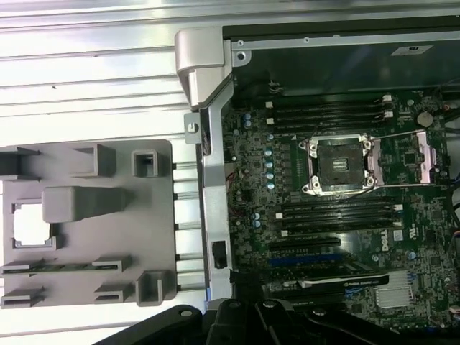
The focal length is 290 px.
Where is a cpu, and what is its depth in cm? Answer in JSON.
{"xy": [32, 225], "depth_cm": 34.8}
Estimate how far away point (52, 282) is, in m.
0.361
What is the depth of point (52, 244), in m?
0.351
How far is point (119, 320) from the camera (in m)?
0.363
